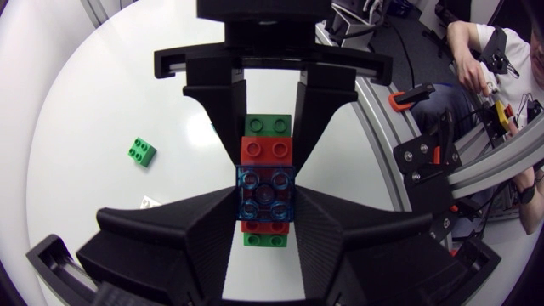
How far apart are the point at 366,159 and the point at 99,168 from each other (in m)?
0.428

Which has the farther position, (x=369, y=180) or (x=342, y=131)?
(x=342, y=131)

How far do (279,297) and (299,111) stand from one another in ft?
0.717

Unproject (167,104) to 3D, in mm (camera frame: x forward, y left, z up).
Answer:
(284, 156, 54)

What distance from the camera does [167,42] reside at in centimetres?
35.3

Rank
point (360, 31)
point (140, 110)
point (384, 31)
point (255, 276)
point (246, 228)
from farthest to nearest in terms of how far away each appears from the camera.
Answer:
1. point (384, 31)
2. point (140, 110)
3. point (360, 31)
4. point (255, 276)
5. point (246, 228)

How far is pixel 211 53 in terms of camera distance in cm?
10.3

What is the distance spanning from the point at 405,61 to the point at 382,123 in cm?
174.4

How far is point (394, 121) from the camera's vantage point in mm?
227

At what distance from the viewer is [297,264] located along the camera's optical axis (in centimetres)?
19.3

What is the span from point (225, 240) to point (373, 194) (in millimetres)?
229

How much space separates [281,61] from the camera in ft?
0.372

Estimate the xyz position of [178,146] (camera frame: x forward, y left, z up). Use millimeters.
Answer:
(255, 120, -12)

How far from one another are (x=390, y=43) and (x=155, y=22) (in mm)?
1955

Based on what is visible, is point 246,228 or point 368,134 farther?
point 368,134

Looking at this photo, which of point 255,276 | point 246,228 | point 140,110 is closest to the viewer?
point 246,228

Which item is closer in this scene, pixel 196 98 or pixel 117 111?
pixel 196 98

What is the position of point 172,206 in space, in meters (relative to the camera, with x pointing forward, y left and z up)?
(0.054, 0.029, -0.022)

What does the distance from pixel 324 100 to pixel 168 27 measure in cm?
46.3

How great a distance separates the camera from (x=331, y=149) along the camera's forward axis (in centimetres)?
25.3

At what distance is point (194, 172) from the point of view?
241mm

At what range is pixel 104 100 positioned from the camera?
29.5cm

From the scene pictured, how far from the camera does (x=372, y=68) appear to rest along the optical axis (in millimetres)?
109
